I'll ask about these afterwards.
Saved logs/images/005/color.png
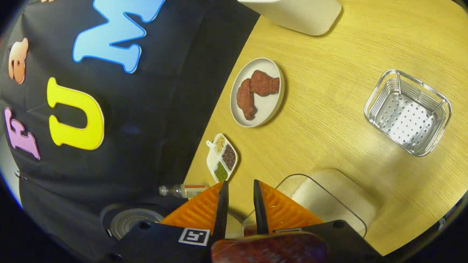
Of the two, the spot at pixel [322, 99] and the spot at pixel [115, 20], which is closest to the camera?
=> The spot at pixel [322, 99].
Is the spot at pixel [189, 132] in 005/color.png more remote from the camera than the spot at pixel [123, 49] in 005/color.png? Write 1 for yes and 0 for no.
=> 1
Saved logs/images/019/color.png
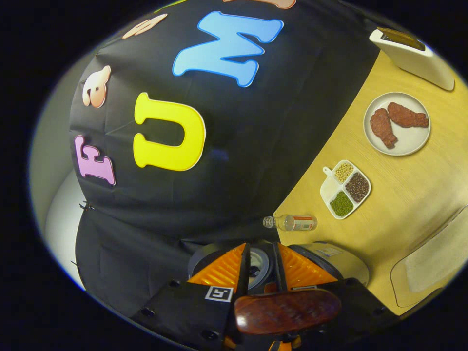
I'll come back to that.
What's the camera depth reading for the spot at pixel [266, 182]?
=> 25.8 in.
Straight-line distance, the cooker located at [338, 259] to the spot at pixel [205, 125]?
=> 22.7 in.
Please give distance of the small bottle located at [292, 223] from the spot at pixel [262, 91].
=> 19.4 in.
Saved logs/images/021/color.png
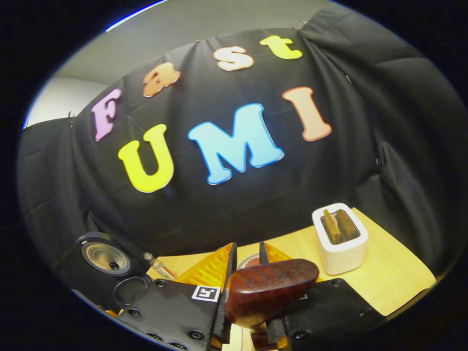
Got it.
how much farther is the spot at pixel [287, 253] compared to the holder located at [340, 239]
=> 8.8 in.
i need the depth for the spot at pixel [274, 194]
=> 27.6 in.
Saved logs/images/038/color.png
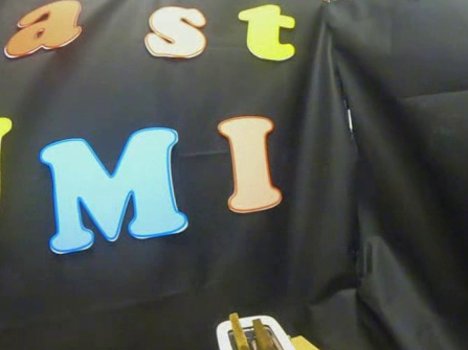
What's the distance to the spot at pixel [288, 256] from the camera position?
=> 39.7 in.
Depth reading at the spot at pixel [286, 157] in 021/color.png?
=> 26.9 in.
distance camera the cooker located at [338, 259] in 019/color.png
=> 9.1 in.
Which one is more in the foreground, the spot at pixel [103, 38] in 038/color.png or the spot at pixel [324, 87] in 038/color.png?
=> The spot at pixel [103, 38] in 038/color.png.
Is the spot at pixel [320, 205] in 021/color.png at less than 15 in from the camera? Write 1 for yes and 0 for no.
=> 0
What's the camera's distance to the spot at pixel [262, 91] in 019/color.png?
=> 17.2 in.
